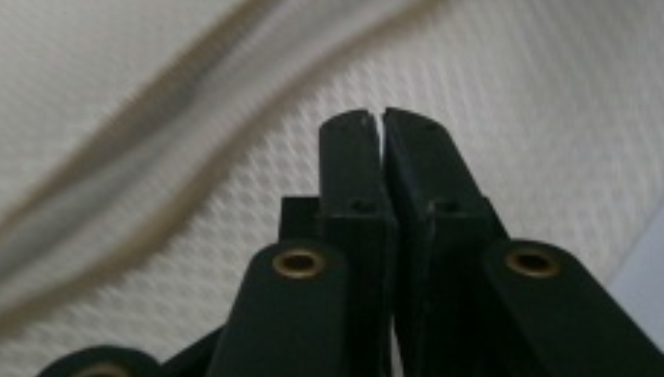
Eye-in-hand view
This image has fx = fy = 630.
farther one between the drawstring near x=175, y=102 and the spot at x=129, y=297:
the drawstring near x=175, y=102
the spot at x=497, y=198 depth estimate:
12.0 cm
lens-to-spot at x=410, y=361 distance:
8.2 cm
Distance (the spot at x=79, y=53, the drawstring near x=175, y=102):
2.6 cm
